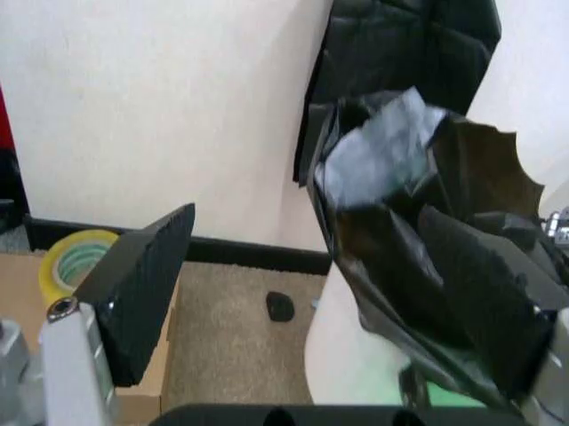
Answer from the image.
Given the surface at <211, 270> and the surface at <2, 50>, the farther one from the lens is the surface at <211, 270>.
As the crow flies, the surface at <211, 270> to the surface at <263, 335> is 16.2 cm.
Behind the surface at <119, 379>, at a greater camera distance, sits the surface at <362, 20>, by 33.8 cm.
